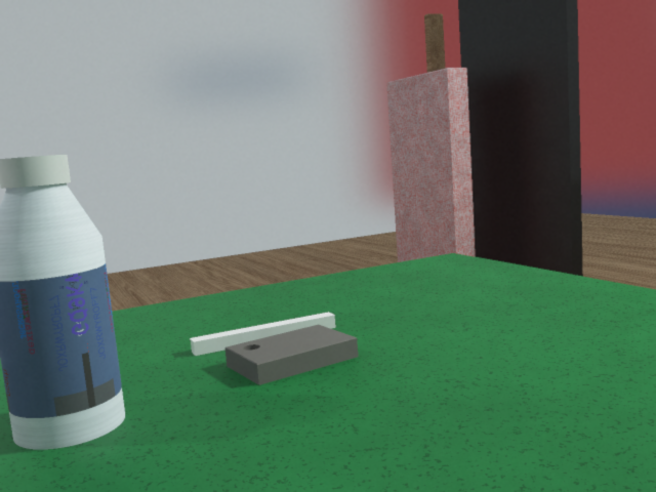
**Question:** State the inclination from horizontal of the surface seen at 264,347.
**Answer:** 1 degree

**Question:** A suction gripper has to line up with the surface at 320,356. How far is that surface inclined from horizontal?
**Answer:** 90 degrees

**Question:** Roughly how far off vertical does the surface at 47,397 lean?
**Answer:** 0 degrees

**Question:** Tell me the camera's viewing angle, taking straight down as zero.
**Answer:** 81 degrees

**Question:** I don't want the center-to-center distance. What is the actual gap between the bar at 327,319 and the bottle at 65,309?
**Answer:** 3.2 in

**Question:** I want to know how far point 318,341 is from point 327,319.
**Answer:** 2.7 in

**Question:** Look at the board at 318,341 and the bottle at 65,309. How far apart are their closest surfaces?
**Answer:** 2.7 in

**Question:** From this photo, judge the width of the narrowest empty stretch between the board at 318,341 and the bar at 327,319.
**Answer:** 0.9 in

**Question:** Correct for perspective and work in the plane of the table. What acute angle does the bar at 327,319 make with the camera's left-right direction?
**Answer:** 24 degrees

